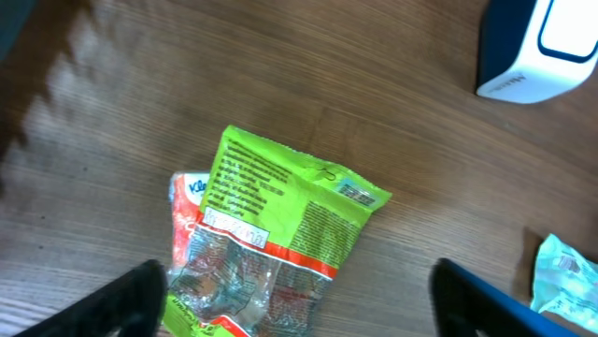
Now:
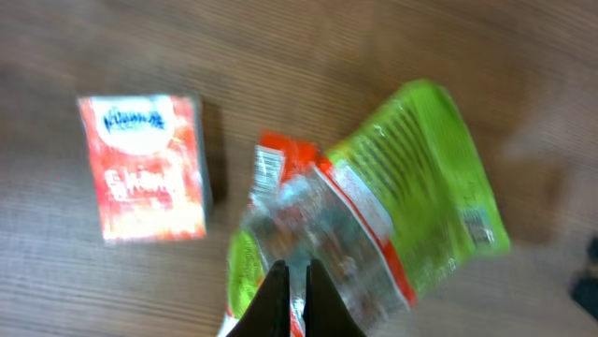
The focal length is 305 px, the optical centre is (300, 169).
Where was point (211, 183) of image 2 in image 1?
hidden
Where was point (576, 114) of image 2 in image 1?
[477, 183]
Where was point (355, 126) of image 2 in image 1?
hidden
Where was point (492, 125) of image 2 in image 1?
[426, 191]
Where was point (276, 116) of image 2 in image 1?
hidden
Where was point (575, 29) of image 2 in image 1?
[463, 133]
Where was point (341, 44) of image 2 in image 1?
[327, 140]
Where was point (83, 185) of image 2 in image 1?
[149, 234]
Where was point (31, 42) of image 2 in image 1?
[135, 137]
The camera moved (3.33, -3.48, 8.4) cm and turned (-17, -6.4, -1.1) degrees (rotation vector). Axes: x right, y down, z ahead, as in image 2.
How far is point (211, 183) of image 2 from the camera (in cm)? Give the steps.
Same point in image 1: hidden, so can't triangulate
Estimated depth ~ 18.6 cm
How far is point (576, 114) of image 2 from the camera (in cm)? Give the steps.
Same point in image 1: (477, 183)
Lens distortion: small
Without the rotation = (477, 183) rotated by (17, 6.4, 1.1) degrees = (533, 92)
Shift in x = 533 - 576 = -43 px
Pixels from centre = 533 - 300 = 233 px
Depth = (focal length * move right - pixels from centre * move ahead) / shift = (305 * 3.33 - 233 * 8.4) / (-43) = (1015.65 - 1957.2) / (-43) = -941.55 / (-43) = 21.9 cm
